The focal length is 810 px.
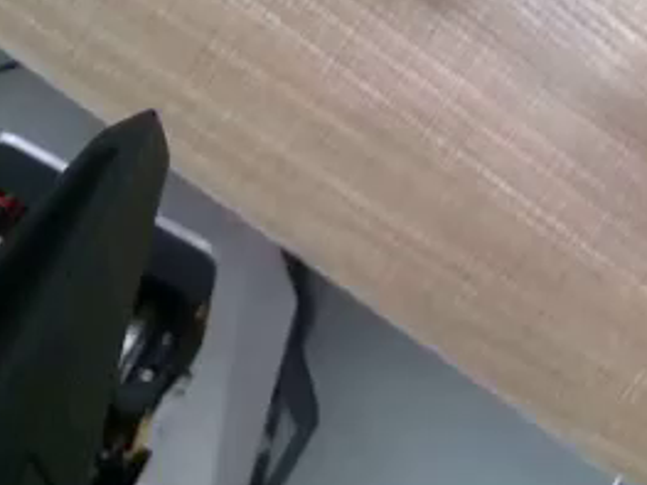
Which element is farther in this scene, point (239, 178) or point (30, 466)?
point (239, 178)

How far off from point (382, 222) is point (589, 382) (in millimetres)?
98

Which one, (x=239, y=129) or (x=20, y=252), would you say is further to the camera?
(x=239, y=129)

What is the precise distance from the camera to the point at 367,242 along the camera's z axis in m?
0.299

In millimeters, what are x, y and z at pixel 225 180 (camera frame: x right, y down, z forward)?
(-35, -23, 303)

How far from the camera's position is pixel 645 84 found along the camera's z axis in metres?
0.276

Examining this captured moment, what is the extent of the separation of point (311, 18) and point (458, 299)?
117 mm

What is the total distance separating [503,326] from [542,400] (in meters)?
0.032

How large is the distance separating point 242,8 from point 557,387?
18.2 centimetres

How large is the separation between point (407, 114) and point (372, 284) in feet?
0.211

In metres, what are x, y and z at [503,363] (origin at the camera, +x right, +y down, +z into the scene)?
(0.068, 0.045, 0.299)

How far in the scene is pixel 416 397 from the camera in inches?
41.88

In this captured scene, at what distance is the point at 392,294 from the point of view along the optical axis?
0.300m

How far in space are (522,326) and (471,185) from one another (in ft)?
0.183

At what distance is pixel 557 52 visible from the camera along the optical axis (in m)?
0.279

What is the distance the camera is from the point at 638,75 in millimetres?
276

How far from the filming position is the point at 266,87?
29.5 cm

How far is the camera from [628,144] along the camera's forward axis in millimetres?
280

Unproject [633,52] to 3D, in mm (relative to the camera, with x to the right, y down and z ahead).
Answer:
(112, -68, 275)

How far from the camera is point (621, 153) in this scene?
0.922 ft
